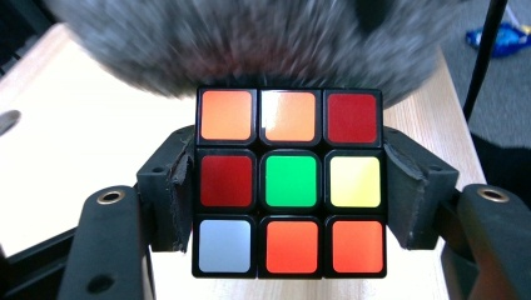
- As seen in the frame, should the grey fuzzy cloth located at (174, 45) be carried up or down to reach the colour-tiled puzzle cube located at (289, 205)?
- down
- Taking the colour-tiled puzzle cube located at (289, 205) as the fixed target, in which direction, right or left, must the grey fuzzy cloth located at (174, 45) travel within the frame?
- right
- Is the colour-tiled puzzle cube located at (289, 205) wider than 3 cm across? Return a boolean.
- true
